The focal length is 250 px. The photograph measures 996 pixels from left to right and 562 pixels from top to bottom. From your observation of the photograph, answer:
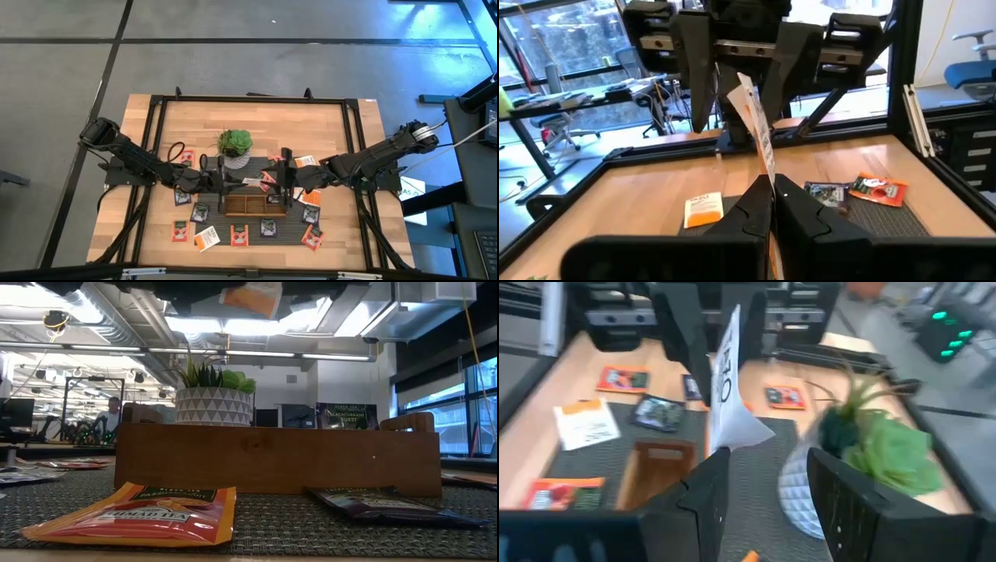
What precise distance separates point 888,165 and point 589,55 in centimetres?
372.9

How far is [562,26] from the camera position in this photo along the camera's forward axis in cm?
306.1

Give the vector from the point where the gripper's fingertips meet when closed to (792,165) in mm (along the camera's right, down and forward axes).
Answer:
(82, 28, 426)

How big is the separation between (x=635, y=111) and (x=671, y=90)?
1436mm

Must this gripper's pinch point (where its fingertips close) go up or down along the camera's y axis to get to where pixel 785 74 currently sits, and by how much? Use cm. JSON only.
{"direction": "up", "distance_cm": 6.3}

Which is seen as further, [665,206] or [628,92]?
[628,92]

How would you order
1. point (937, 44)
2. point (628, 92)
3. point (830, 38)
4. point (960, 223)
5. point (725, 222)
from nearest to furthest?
point (725, 222)
point (830, 38)
point (960, 223)
point (628, 92)
point (937, 44)

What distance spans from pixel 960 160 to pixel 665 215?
26.24 inches

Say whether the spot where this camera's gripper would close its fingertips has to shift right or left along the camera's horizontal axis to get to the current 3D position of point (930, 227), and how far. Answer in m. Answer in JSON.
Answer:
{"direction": "right", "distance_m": 0.237}

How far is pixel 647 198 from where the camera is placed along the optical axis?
51.4 centimetres

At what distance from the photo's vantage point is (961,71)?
2.105m

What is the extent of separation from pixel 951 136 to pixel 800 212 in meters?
0.666

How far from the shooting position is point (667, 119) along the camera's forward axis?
2308 millimetres

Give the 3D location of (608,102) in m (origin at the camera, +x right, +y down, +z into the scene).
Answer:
(-1.010, -0.285, 1.780)

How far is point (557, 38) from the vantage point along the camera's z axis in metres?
3.114

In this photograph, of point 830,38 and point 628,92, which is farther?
point 628,92

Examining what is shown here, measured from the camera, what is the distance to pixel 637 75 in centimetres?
290.8

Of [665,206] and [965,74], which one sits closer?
[665,206]

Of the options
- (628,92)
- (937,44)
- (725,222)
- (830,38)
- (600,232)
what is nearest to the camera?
(725,222)

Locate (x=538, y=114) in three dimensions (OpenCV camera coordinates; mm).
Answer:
(-1623, -217, 1907)

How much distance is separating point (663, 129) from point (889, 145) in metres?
2.015

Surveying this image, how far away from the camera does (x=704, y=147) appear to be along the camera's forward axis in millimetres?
656

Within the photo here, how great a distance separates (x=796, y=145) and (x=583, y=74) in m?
3.583

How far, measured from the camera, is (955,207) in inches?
14.31

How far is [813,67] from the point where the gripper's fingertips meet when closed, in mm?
110

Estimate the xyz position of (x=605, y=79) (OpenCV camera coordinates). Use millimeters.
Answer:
(-1874, -824, 3247)

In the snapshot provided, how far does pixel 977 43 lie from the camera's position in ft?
7.160
